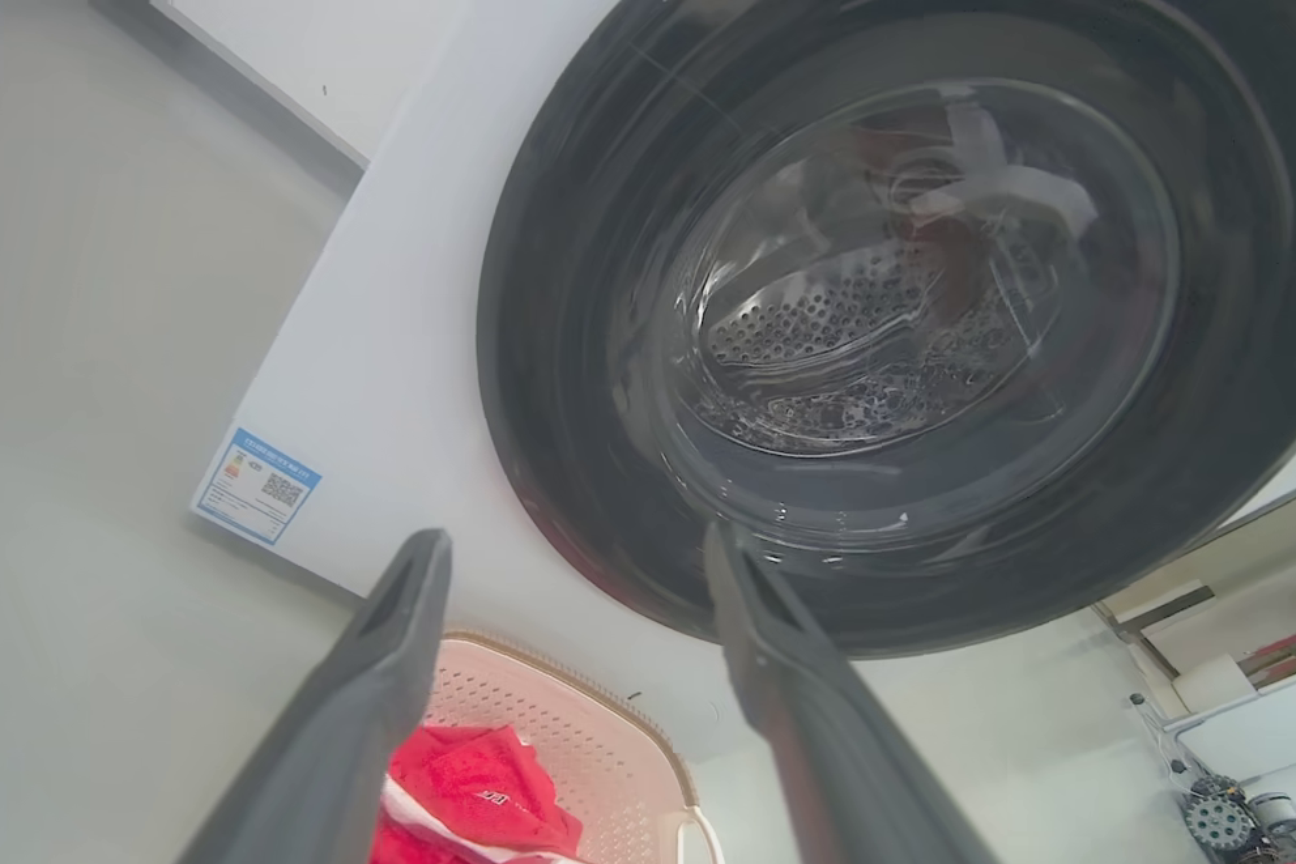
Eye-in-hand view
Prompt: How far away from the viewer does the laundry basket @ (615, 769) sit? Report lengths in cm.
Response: I'd say 59 centimetres.

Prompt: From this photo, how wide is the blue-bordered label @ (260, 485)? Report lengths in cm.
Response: My estimate is 7 centimetres.

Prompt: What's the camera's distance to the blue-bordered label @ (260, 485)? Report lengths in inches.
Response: The depth is 19 inches.

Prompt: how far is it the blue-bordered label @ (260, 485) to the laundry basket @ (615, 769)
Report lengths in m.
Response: That's roughly 0.39 metres.

